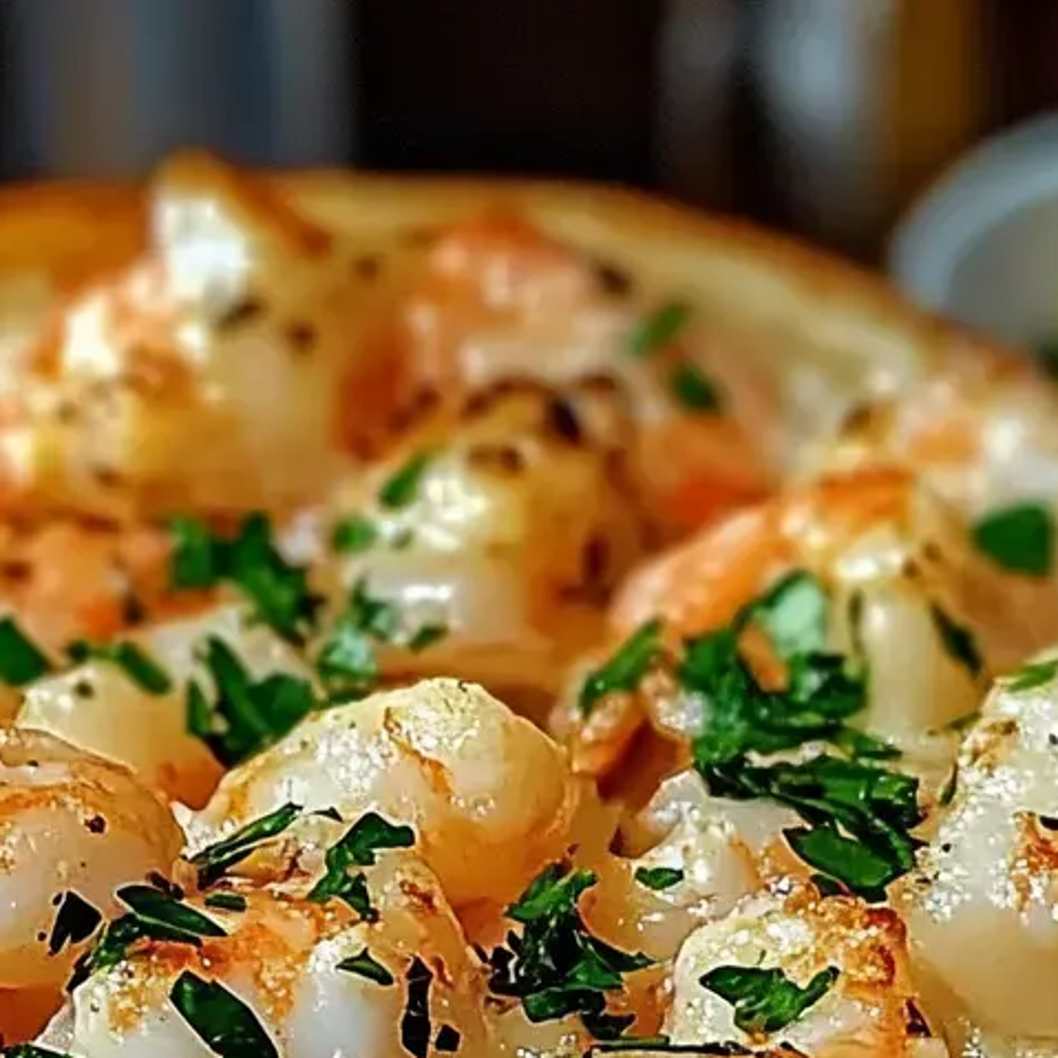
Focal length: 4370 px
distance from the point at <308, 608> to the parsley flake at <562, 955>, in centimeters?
6.1 centimeters
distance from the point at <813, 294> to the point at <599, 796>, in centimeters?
9.3 centimeters
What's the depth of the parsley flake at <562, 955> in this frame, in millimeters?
314 millimeters
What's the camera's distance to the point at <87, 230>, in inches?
16.0 inches
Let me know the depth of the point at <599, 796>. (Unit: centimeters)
33.7 centimeters
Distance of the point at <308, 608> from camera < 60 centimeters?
yep
